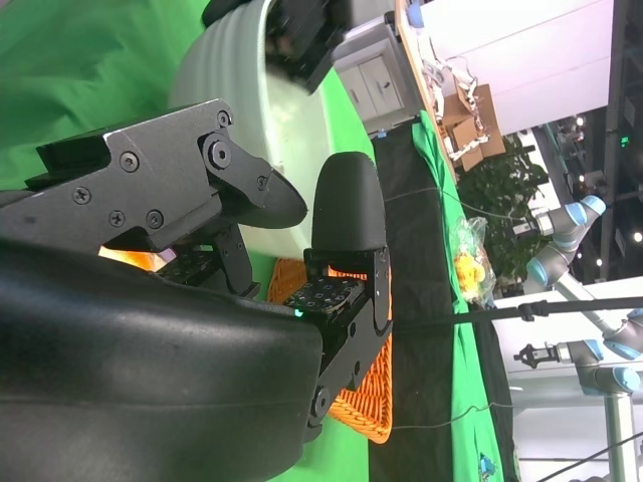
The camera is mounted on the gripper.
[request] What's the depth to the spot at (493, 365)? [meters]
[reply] 1.199 meters
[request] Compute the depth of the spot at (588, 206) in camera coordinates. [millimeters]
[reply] 1203 millimeters
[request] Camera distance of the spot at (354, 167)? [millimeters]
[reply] 160 millimeters
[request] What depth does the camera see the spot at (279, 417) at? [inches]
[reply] 3.6 inches
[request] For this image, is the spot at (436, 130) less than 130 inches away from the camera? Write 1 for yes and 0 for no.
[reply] 1
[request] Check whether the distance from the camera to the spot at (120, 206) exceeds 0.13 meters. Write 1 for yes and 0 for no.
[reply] 0
